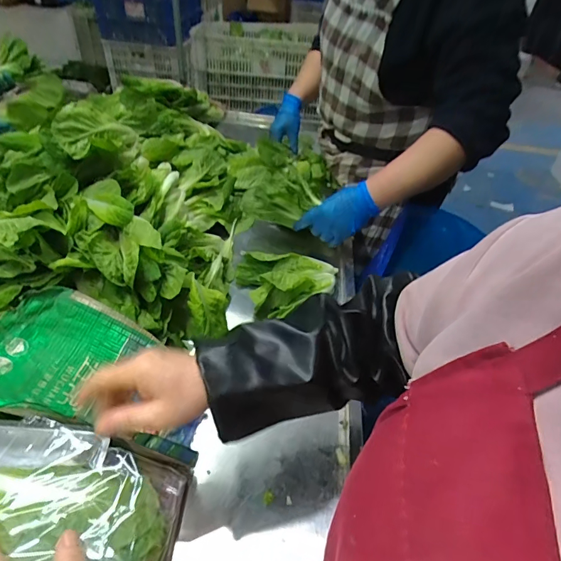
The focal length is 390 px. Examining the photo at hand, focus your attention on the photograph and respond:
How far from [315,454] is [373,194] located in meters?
0.443

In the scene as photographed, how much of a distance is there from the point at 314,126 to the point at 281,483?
1.085 metres

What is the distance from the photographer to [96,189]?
1.945 feet

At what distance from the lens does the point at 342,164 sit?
3.136 ft

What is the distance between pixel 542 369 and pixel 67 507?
0.351m

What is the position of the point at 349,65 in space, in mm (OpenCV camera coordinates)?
(137, -430, 790)

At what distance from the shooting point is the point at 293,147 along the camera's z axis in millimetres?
1032

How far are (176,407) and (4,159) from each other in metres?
0.486

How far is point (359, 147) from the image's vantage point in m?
0.904

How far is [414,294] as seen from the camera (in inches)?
13.84

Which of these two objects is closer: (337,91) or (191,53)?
(337,91)

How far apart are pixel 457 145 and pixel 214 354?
0.568 metres

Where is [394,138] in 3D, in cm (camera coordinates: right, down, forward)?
(24.8, -30.8, 85.9)

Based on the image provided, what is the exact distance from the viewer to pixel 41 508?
0.311 m

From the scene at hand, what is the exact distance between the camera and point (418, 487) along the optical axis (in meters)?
0.236

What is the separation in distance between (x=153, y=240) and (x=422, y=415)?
0.423 meters

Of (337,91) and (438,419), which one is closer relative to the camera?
(438,419)

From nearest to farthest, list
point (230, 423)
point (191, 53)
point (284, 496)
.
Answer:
1. point (230, 423)
2. point (284, 496)
3. point (191, 53)

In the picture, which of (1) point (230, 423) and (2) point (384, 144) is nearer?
(1) point (230, 423)

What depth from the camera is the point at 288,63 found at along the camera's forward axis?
141.9 centimetres

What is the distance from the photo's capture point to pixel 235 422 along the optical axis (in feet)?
1.187

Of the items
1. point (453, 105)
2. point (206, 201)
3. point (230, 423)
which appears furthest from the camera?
point (206, 201)

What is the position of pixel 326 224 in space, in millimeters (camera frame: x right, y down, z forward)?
(85, -104, 731)
